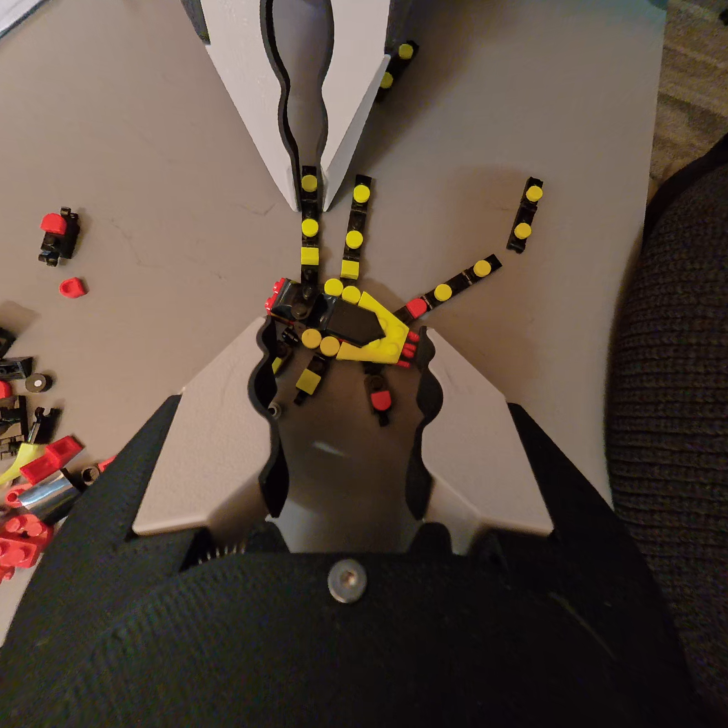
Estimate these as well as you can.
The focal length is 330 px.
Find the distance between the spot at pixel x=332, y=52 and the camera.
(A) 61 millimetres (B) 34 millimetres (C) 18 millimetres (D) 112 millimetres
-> (D) 112 millimetres
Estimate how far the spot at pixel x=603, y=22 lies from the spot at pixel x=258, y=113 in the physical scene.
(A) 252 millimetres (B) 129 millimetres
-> (A) 252 millimetres
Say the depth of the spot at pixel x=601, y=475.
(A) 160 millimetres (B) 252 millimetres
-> (A) 160 millimetres
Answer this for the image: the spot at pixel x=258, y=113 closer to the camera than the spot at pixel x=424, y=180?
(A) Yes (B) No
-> (A) Yes
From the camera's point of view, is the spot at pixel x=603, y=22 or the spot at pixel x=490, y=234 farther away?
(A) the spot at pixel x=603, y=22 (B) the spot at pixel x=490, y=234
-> (A) the spot at pixel x=603, y=22
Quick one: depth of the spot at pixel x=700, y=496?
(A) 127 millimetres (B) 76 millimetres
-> (A) 127 millimetres
